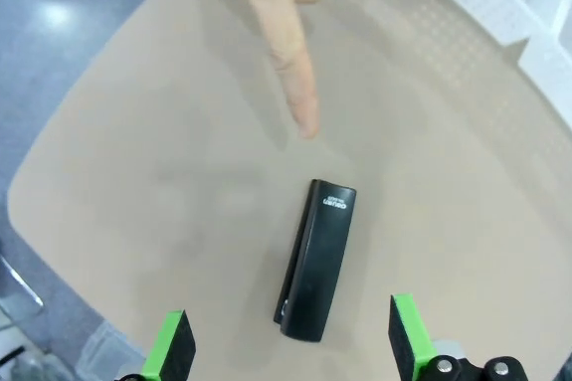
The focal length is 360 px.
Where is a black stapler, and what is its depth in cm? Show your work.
Position in the image: (315, 259)
Endpoints: (294, 338), (336, 185)
Apparent span = sqrt((336 - 294)**2 + (338 - 185)**2) = 159 px
True span ~ 10.9 cm
Depth = focal length * true span / apparent span = 360 * 10.9 / 159 = 24.7 cm
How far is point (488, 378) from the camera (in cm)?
7.8
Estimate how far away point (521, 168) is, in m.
0.28
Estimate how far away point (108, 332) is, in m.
1.24
